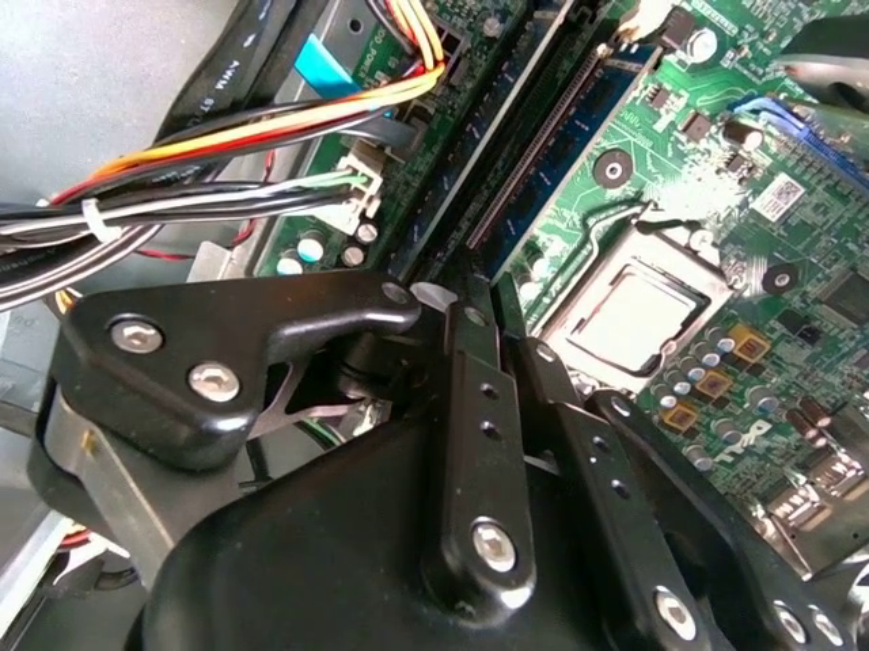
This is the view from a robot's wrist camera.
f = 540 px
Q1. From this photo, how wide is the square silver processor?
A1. I'd estimate 6 centimeters.

